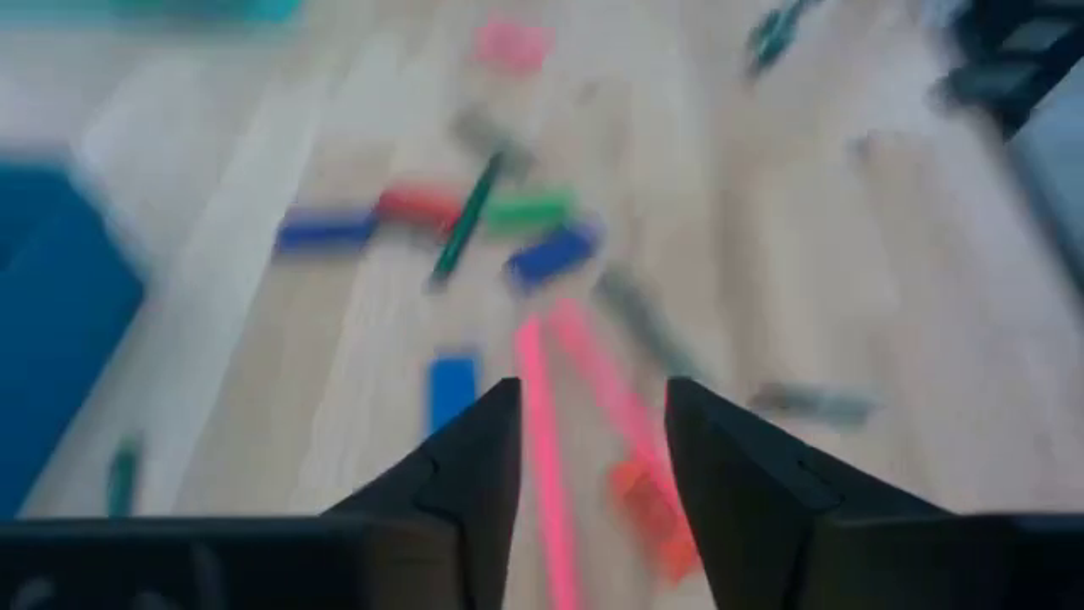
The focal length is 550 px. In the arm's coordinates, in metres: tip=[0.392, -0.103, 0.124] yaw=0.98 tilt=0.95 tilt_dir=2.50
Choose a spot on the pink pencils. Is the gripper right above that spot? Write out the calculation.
Pink pencils: at (546, 444)
Where the gripper would land: (554, 543)
Error right in the picture ~ -0.003 m
Error up in the picture ~ 0.040 m
Picture right, in the arm's axes = (cos(yaw), sin(yaw)) = (cos(0.98), sin(0.98)) = (0.557, 0.830)
Picture up, in the arm's axes = (-sin(yaw), cos(yaw)) = (-0.830, 0.557)
Move = error right * picture right + error up * picture up = -0.003 * (0.557, 0.830) + 0.040 * (-0.830, 0.557) = (-0.035, 0.020) m
New position = tip + move = (0.392, -0.103) + (-0.035, 0.020) = (0.357, -0.083) m
Length of the move = sqrt((-0.035)**2 + 0.020**2) = 0.040 m
Lined up (within 0.02 m)? 0.040 >= 0.02, so no
